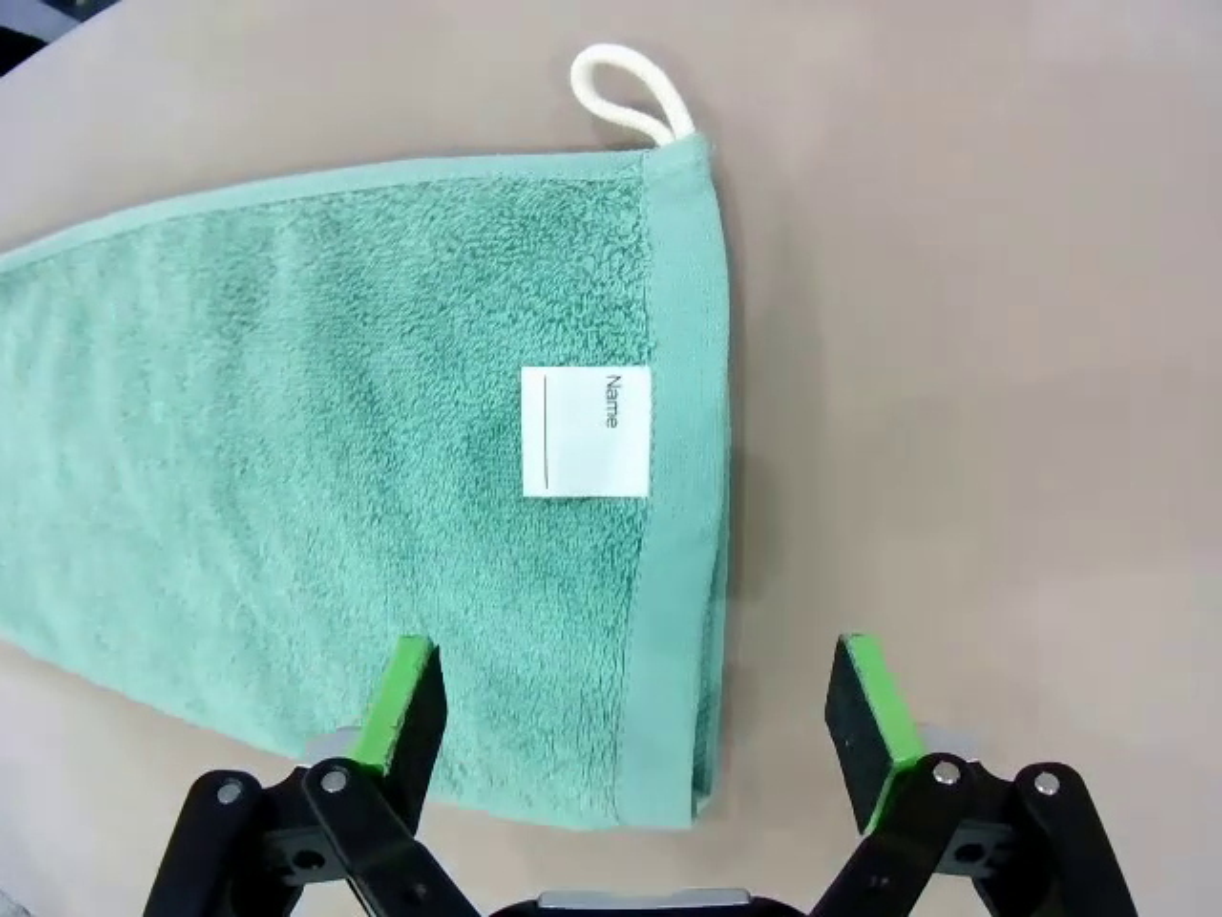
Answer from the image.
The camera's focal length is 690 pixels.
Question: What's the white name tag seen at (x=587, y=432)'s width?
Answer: approximately 3.3 cm

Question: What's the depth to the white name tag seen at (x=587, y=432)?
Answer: approximately 17.1 cm

